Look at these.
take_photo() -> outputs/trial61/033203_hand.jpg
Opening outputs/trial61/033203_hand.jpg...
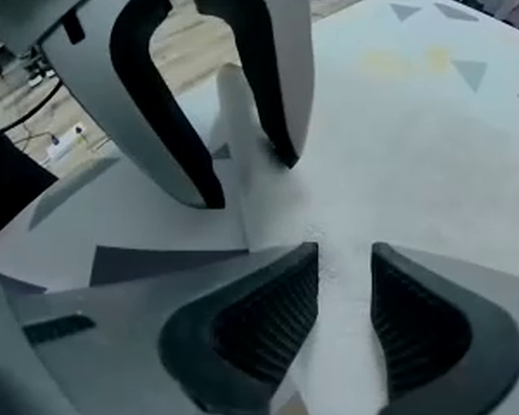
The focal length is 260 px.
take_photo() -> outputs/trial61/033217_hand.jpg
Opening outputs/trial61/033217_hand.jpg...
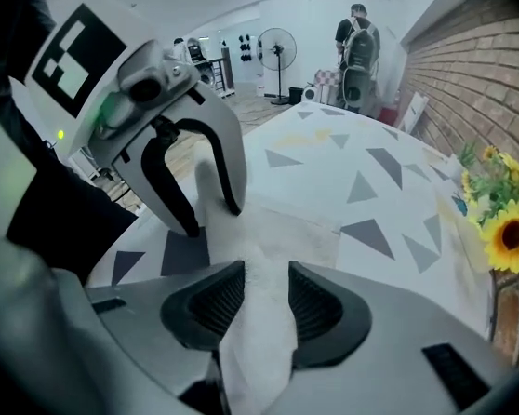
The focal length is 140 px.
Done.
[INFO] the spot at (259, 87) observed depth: 268cm
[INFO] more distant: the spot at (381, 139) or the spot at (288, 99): the spot at (288, 99)
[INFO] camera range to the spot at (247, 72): 260cm
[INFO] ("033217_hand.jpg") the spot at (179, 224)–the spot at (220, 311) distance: 8cm
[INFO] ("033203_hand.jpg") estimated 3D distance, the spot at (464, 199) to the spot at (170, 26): 223cm
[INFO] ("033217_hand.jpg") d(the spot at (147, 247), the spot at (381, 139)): 52cm
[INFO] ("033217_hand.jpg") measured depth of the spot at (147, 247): 16cm
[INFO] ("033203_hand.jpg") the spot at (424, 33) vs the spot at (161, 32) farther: the spot at (161, 32)
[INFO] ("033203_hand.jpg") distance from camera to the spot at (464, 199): 14cm
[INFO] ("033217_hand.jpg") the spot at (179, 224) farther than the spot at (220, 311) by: 5cm
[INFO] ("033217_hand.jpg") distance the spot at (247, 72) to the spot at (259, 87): 58cm
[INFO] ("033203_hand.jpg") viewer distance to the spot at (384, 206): 15cm
